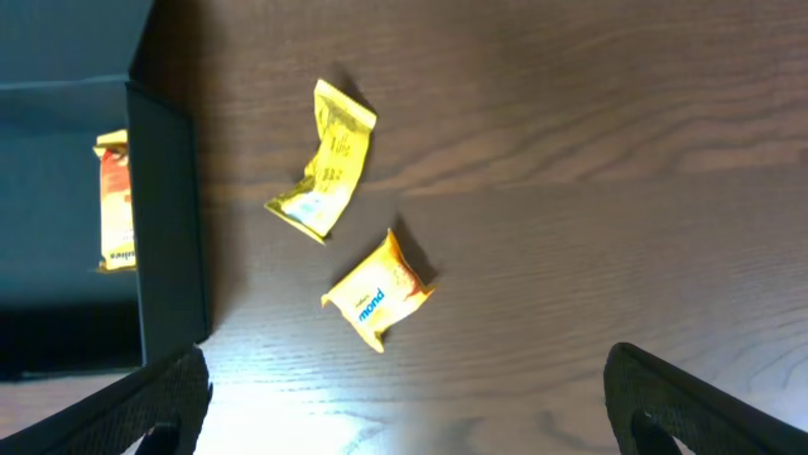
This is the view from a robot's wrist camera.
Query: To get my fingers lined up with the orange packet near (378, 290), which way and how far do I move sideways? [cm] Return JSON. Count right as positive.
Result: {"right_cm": -1.7}
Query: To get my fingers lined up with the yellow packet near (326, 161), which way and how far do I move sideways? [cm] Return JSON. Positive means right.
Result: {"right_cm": -5.4}
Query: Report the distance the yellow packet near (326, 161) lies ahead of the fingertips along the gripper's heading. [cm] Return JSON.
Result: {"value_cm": 21.4}
